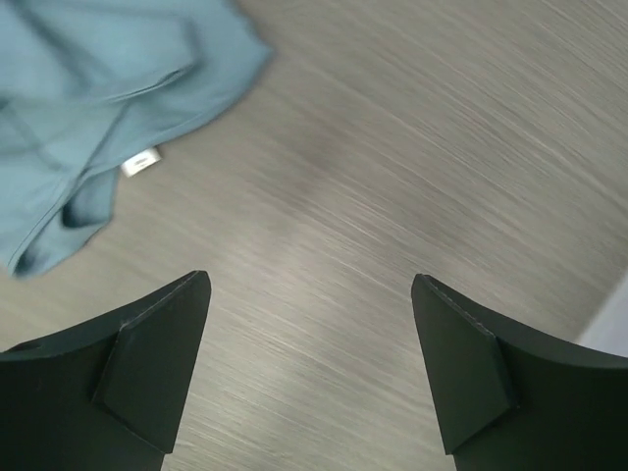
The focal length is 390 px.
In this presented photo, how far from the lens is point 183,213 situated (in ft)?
1.047

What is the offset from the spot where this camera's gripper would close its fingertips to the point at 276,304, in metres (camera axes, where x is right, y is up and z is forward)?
(-0.032, -0.043, 0.190)

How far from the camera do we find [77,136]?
0.283 m

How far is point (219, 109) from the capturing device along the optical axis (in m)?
0.300

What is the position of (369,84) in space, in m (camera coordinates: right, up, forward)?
(0.044, 0.123, 0.312)

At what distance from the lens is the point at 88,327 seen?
0.294 feet

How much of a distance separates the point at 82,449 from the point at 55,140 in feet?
0.941

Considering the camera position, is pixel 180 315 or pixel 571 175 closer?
pixel 180 315

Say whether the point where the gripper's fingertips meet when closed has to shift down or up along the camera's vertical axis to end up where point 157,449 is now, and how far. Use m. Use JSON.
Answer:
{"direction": "down", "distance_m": 0.040}

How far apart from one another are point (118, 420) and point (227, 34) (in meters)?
0.283

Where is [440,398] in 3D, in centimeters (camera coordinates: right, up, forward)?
(3.8, -5.0, 11.7)

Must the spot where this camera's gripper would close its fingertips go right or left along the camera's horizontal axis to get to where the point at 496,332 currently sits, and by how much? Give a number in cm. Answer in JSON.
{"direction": "right", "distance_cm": 4.5}

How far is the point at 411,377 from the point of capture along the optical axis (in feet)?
1.190

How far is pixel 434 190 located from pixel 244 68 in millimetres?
185

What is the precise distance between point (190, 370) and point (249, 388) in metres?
0.242

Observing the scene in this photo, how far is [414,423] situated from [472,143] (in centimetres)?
26.8

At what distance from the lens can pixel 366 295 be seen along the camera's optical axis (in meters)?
0.345

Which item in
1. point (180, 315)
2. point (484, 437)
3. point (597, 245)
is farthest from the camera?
point (597, 245)

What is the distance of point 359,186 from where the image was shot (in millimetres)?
326

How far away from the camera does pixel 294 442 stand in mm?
365

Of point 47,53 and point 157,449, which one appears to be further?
point 47,53

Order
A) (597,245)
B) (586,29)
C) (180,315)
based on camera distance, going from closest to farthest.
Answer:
(180,315)
(586,29)
(597,245)

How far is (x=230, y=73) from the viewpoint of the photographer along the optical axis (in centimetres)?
29.3

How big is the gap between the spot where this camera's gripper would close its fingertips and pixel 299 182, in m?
0.184

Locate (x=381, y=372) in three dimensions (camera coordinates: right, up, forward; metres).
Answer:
(0.062, -0.129, 0.359)

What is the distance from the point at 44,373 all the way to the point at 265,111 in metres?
0.278

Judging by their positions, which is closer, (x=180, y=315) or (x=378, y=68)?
(x=180, y=315)
